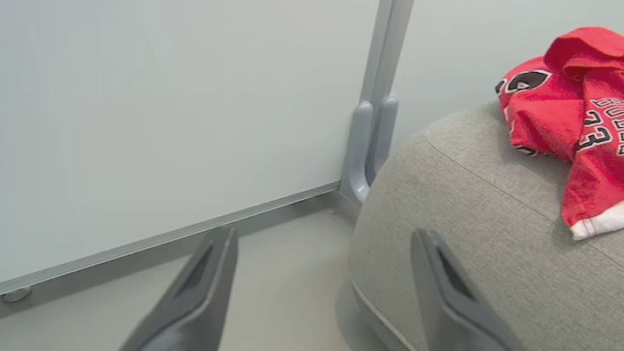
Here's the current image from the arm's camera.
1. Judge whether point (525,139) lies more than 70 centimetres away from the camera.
no
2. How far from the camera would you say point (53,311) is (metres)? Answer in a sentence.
The distance between the lens and point (53,311) is 0.579 metres.
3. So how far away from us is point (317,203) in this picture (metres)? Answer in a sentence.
Point (317,203) has a depth from the camera of 0.875 metres.
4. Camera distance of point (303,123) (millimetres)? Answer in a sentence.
From the viewpoint of this photo, point (303,123) is 698 millimetres away.
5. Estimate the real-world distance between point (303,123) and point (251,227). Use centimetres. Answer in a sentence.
The Euclidean distance from point (303,123) to point (251,227) measures 22.0 centimetres.
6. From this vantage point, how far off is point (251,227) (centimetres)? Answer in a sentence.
The distance from the camera to point (251,227) is 78.5 centimetres.
